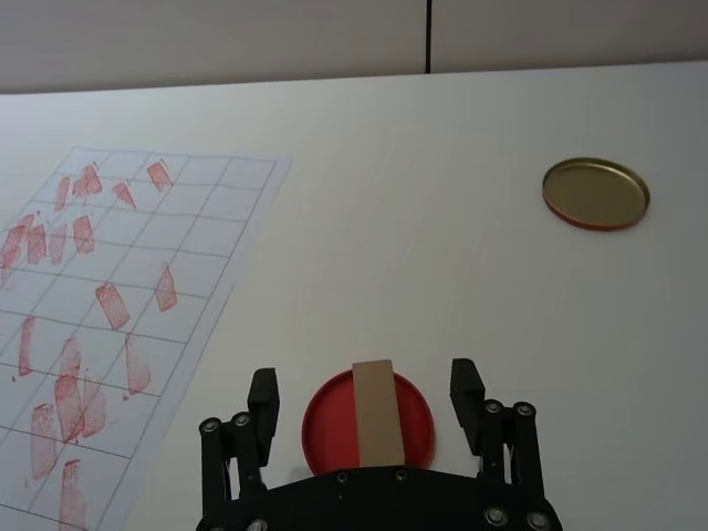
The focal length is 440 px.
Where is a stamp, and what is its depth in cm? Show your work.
Location: (376, 416)
Endpoints: (356, 415), (398, 411)
Size in the image = sqrt((398 - 356)^2 + (415 - 411)^2) = 42 px
Actual size ≈ 1.8 cm
Distance from the camera = focal length * actual size / size in the image = 440 * 1.8 / 42 = 18.9 cm
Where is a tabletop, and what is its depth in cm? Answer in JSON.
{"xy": [443, 221], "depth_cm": 28.9}
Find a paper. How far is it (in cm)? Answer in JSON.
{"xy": [199, 211], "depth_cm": 31.9}
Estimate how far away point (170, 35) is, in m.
0.391
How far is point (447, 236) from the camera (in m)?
0.282
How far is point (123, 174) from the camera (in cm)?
35.3
